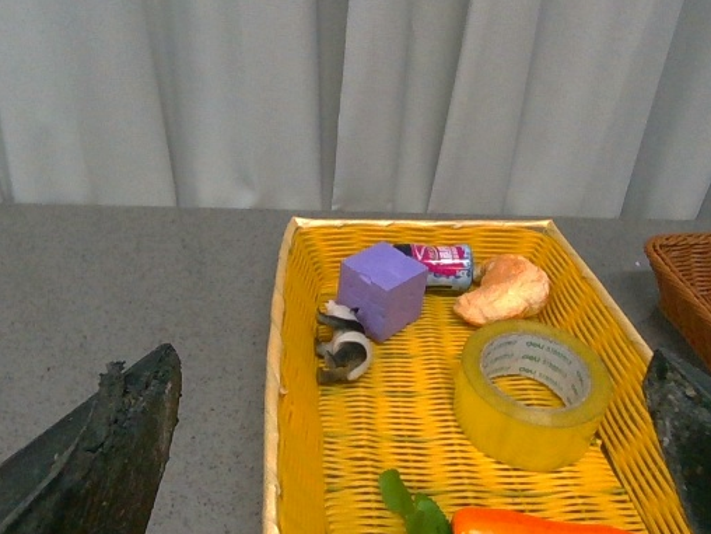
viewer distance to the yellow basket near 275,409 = 35.1 cm
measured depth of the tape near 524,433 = 38.3 cm
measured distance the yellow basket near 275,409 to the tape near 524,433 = 17.1 cm
